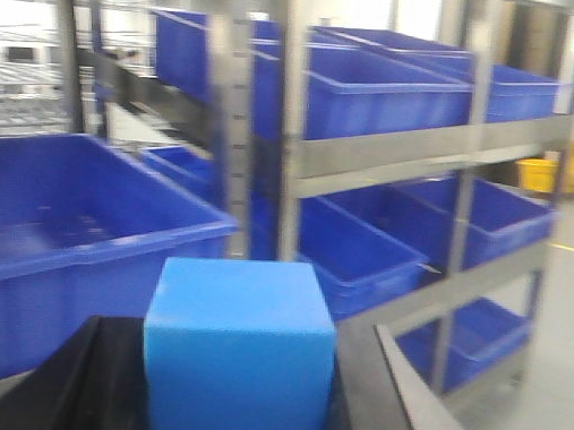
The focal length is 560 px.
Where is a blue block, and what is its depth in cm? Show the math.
Pixel: (241, 335)
Opposite edges: (147, 368), (331, 375)
Span in the image = √((331 - 147)² + (375 - 368)²) = 184 px
Real span ≈ 3.2 cm
Distance = focal length × real span / span in the image = 560 × 3.2 / 184 = 9.7 cm
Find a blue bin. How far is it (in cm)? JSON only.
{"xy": [53, 231], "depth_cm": 107.0}
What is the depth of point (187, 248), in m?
0.767
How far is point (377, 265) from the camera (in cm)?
132.4
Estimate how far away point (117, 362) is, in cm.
9.6
